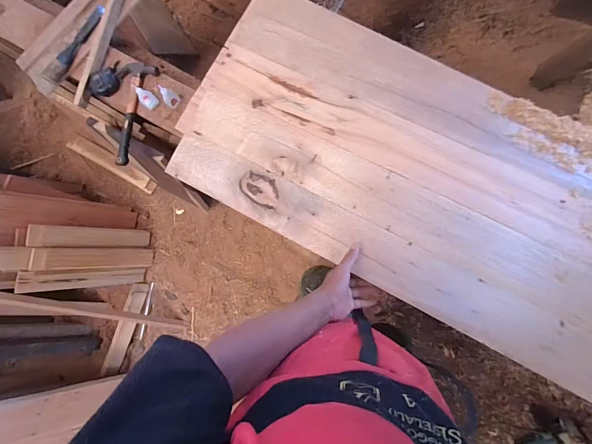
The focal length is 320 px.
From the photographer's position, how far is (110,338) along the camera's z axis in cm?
170.6

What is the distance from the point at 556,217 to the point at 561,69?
93.4 cm

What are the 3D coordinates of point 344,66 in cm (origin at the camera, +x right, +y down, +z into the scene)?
(10.3, -33.0, 67.2)

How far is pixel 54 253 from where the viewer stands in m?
1.259

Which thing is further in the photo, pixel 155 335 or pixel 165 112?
pixel 155 335

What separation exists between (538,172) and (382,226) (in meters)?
0.308

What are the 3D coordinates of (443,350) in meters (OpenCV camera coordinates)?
(0.625, 0.544, 1.399)

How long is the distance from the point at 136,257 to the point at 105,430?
164.0cm

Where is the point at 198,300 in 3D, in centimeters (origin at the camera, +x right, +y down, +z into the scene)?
(-47.4, 37.9, 157.3)

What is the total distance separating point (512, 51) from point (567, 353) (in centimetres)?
125.5

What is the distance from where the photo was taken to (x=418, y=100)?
0.653 metres

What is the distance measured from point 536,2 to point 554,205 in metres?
1.185

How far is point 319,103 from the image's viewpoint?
0.673m

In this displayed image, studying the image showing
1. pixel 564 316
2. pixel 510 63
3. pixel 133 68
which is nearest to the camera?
pixel 564 316

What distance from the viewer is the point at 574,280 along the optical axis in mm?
602

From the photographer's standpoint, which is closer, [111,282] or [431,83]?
[431,83]

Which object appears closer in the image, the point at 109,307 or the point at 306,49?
the point at 306,49

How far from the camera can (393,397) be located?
330 mm

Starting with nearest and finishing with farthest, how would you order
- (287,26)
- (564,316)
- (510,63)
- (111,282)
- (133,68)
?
(564,316), (287,26), (133,68), (510,63), (111,282)

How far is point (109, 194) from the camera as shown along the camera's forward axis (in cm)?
168.1

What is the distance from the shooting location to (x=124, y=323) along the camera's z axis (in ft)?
5.432

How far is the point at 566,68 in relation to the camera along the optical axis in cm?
116.1

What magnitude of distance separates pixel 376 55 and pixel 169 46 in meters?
1.034
